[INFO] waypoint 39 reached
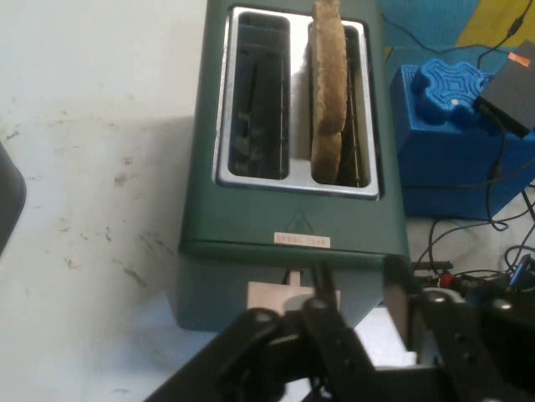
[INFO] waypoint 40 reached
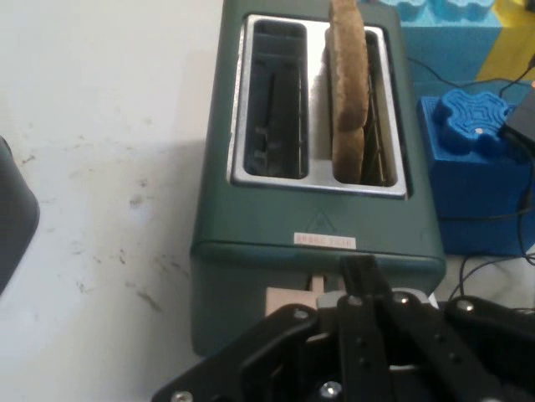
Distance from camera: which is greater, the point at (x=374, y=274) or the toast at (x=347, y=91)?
the toast at (x=347, y=91)
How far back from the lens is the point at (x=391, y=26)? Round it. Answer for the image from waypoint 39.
44 in
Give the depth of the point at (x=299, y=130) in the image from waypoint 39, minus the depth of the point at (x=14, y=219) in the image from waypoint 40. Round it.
-3 in
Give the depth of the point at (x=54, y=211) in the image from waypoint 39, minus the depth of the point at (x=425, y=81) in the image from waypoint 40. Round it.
-29 in
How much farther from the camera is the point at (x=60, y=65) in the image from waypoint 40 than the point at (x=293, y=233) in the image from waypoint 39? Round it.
10 in
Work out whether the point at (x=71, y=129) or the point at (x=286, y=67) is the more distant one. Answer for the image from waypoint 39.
the point at (x=71, y=129)
